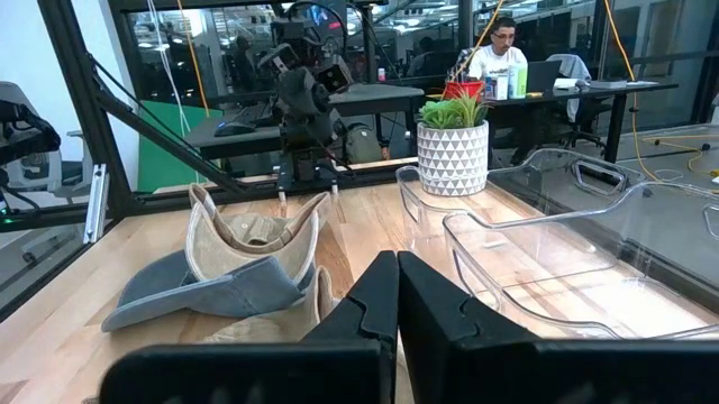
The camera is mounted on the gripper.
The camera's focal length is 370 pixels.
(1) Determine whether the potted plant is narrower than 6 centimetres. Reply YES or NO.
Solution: NO
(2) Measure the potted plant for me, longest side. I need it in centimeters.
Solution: About 17.7 centimetres, I think.
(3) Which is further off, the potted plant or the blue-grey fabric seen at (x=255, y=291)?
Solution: The potted plant, by depth.
